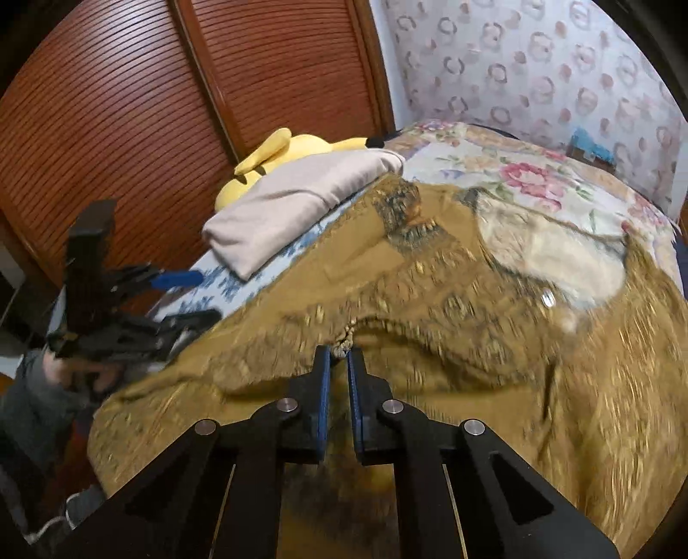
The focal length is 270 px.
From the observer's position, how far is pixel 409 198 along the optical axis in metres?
0.249

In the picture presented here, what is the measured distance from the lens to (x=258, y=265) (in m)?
0.259

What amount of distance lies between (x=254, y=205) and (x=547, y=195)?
88.9cm

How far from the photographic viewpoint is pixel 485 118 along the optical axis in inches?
54.55

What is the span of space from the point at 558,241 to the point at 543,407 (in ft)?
0.559

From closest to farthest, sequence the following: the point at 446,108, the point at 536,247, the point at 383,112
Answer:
1. the point at 536,247
2. the point at 383,112
3. the point at 446,108

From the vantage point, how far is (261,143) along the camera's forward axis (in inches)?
28.96

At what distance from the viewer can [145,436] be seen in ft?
0.485

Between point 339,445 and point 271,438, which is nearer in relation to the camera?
point 271,438

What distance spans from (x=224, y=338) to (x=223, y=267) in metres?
0.108

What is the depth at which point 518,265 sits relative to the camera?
0.197 m

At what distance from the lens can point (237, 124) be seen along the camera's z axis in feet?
2.113

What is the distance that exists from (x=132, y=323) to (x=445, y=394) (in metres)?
0.243

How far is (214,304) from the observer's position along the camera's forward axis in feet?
0.807

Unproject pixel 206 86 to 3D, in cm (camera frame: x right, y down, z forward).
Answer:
(-36.5, -54.9, 51.5)

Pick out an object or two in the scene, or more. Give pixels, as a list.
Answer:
- wooden louvred wardrobe [128, 129]

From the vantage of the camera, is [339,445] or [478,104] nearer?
[339,445]

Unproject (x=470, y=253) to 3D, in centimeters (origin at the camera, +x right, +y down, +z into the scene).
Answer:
(11.8, -2.7, 21.4)
